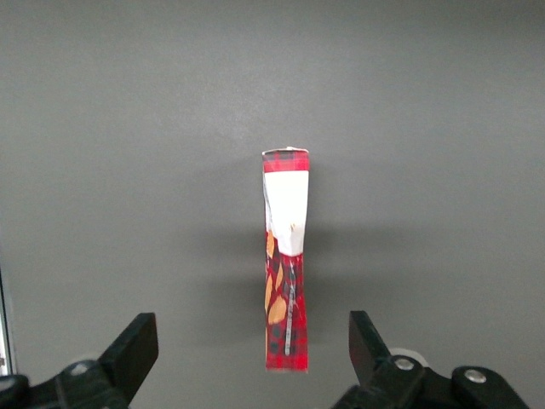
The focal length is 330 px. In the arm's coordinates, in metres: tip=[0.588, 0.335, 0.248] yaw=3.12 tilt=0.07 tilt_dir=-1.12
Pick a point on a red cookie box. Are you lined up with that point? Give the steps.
Red cookie box: at (287, 265)
Spot straight below the gripper: (267, 244)
Gap right in the image ~ 0.020 m
Gap up in the image ~ -0.014 m
Image right, in the arm's axes = (cos(yaw), sin(yaw)) = (cos(3.12), sin(3.12)) = (-1.000, 0.022)
Image up, in the arm's axes = (-sin(yaw), cos(yaw)) = (-0.022, -1.000)
Move = gap right * image right + gap up * image up = 0.020 * (-1.000, 0.022) + (-0.014) * (-0.022, -1.000) = (-0.020, 0.014) m
Goal = tip + move = (0.588, 0.335) + (-0.020, 0.014) = (0.568, 0.349) m
Distance to move = sqrt((-0.020)**2 + 0.014**2) = 0.024 m
Lined up (within 0.02 m)? 0.024 >= 0.02, so no
